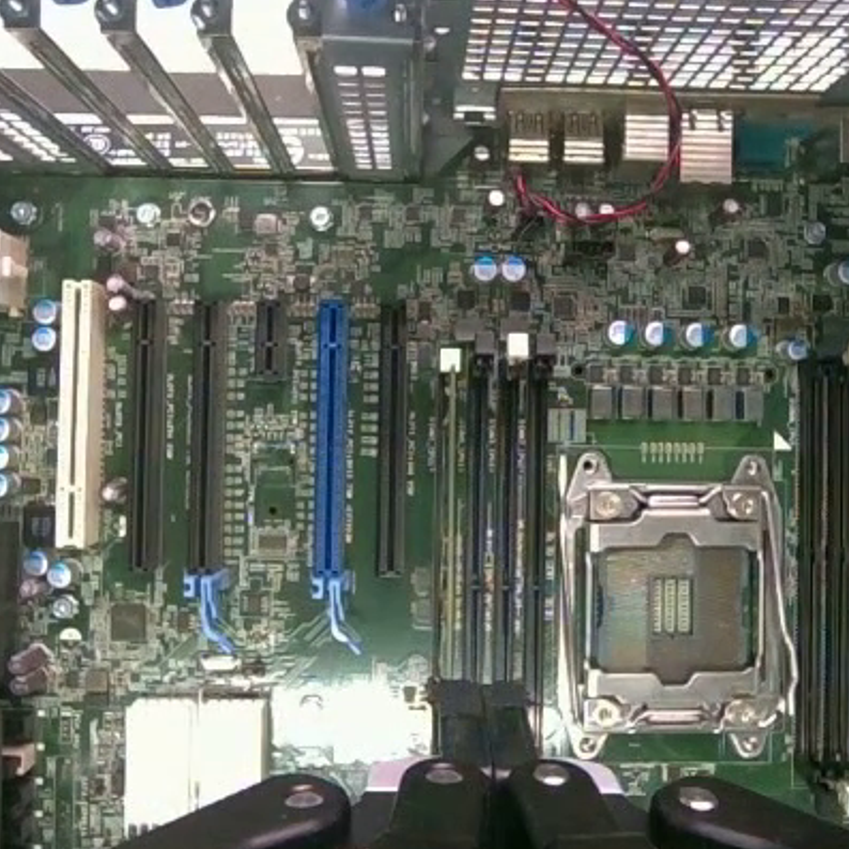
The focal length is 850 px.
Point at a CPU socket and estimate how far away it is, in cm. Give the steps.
Pixel: (676, 642)
Opposite edges: (677, 484), (677, 730)
Apparent size = 730 − 484 = 246 px
Actual size ≈ 8.5 cm
Distance from the camera = focal length × actual size ÷ apparent size = 850 × 8.5 ÷ 246 = 29.4 cm
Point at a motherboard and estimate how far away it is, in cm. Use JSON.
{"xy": [343, 448], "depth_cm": 28.7}
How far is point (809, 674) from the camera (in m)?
0.291
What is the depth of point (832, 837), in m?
0.093
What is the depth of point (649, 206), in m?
0.297
